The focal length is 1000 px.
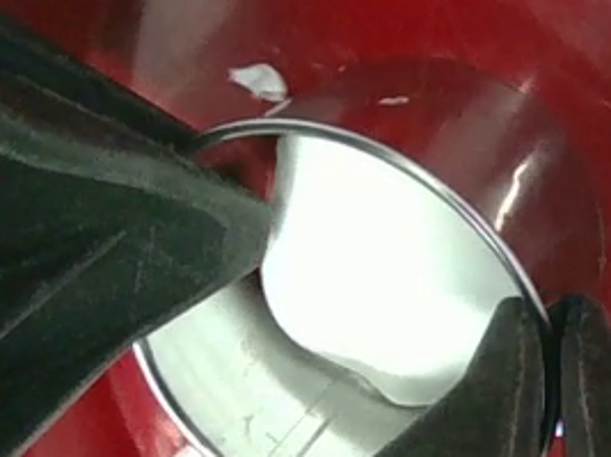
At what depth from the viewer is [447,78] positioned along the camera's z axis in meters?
0.15

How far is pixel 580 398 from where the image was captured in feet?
0.33

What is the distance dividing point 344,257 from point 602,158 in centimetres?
4.4

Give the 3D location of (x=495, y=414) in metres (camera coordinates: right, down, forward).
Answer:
(0.019, 0.018, 0.097)

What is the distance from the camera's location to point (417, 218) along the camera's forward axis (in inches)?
5.89

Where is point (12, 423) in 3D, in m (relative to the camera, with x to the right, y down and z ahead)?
(-0.035, 0.024, 0.138)

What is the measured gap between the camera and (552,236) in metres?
0.14

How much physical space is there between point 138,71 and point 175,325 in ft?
0.15

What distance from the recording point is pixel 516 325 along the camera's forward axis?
127 mm

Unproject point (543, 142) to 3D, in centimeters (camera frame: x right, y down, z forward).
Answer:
(3.5, -1.3, 14.5)

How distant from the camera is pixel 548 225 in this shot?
140mm

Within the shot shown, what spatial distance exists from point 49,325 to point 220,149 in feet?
0.11

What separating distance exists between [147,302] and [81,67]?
0.03 m

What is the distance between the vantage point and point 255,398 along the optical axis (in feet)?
0.57

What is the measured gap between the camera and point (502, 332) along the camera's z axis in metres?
0.12

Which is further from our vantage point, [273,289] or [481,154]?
[273,289]

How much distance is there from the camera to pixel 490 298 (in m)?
0.15

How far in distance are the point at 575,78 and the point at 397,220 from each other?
0.114 ft

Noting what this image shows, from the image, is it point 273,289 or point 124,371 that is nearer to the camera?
point 273,289

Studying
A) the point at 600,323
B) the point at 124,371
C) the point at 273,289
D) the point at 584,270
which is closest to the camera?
the point at 600,323

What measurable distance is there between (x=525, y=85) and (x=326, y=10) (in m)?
0.04

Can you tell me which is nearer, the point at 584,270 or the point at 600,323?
the point at 600,323

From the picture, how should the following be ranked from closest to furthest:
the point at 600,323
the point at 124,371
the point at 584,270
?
the point at 600,323 → the point at 584,270 → the point at 124,371
